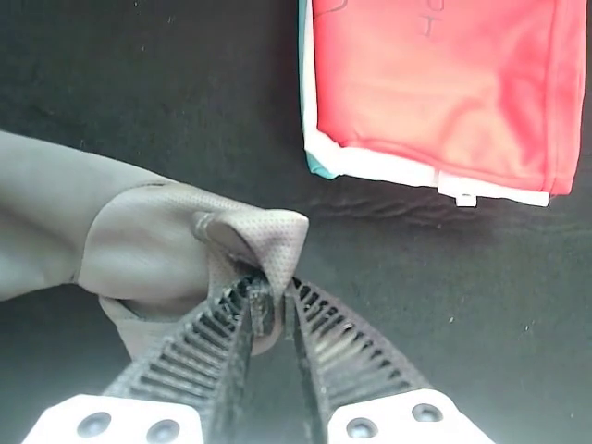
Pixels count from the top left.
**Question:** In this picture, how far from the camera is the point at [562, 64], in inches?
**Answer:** 9.9 inches

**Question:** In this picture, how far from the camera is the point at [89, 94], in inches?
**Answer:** 10.6 inches

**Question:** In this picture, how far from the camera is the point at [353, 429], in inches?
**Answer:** 2.9 inches

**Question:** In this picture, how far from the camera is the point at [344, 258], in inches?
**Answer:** 10.9 inches

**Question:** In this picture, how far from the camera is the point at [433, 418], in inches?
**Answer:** 3.0 inches

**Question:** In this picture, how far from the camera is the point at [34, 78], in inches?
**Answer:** 10.5 inches

